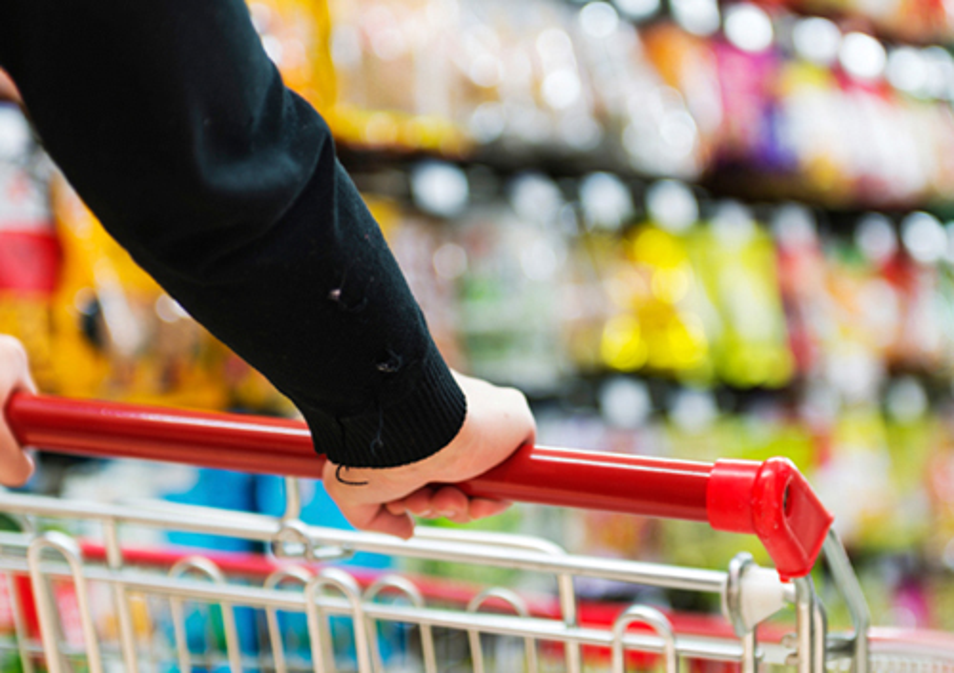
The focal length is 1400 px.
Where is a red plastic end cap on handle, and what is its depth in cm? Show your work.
Pixel: (769, 509)
Edges: (714, 466), (819, 551)
Apparent size = √((819 - 714)² + (551 - 466)²) = 135 px
Real size ≈ 7.3 cm
Depth = focal length × real size / apparent size = 1400 × 7.3 / 135 = 75.7 cm
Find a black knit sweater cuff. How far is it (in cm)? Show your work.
Pixel: (397, 424)
Edges: (319, 452), (462, 395)
Apparent size = √((462 - 319)² + (452 - 395)²) = 154 px
Real size ≈ 8.6 cm
Depth = focal length × real size / apparent size = 1400 × 8.6 / 154 = 78.2 cm
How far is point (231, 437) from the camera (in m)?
0.869
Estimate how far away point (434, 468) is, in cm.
80.1
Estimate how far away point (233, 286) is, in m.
0.717
